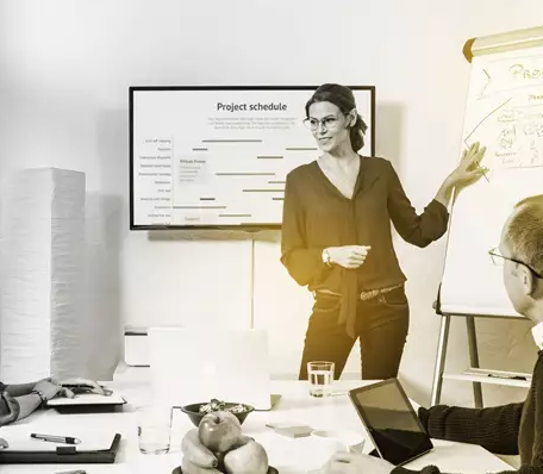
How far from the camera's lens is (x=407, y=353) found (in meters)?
4.06

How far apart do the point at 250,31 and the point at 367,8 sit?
543mm

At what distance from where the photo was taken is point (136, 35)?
3.98m

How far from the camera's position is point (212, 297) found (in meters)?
4.01

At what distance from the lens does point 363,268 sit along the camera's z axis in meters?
3.93

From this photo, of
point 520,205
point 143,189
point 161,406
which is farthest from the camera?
point 143,189

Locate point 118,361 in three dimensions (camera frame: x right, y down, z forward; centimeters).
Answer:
(-70, 57, 399)

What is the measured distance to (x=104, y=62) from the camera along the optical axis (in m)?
3.97

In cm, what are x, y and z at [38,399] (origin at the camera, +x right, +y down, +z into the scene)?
(-65, 45, 243)

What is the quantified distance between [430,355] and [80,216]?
171 centimetres

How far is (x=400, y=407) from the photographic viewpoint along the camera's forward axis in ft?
6.39

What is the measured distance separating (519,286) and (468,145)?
2.09 m

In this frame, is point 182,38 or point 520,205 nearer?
point 520,205

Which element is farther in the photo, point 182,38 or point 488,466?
point 182,38

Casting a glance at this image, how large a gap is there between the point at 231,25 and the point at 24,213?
1.26 metres

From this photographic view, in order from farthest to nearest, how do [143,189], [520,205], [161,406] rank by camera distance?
[143,189], [161,406], [520,205]

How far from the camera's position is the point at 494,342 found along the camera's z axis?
405cm

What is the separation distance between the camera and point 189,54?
13.1 ft

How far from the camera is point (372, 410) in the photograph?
1.82m

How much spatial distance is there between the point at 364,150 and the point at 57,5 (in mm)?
1548

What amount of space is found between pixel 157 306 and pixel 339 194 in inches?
38.2

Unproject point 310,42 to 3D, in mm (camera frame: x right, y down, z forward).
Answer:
(176, -887, 3997)

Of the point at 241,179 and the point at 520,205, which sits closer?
the point at 520,205
